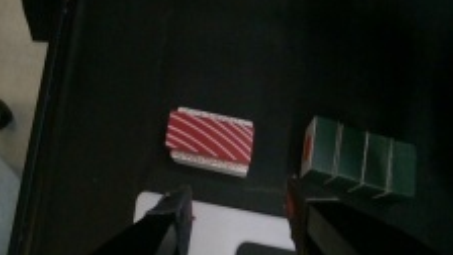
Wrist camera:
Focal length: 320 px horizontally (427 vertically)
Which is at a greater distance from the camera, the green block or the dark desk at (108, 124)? The dark desk
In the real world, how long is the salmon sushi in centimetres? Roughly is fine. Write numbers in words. Seven centimetres
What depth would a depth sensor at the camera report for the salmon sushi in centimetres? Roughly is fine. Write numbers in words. Twenty-eight centimetres
